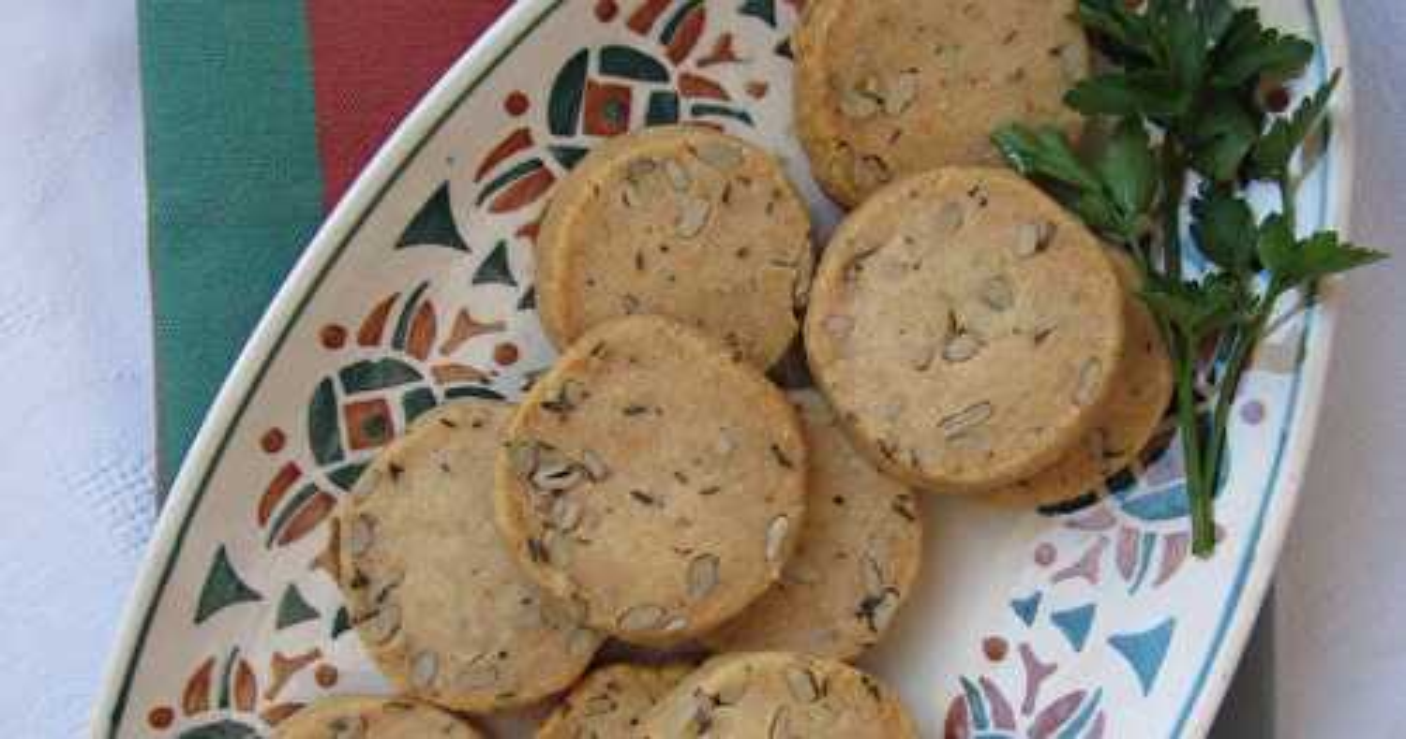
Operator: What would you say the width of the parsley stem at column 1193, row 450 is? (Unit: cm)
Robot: 0.3 centimeters
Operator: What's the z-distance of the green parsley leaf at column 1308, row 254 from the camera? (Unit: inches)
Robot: 16.5 inches
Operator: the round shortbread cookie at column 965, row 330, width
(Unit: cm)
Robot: 5.5 centimeters
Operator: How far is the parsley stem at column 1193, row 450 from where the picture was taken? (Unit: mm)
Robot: 433 millimeters
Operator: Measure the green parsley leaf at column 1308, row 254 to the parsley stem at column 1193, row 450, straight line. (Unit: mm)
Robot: 40 millimeters
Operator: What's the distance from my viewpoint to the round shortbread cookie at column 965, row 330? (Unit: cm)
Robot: 43.2 centimeters
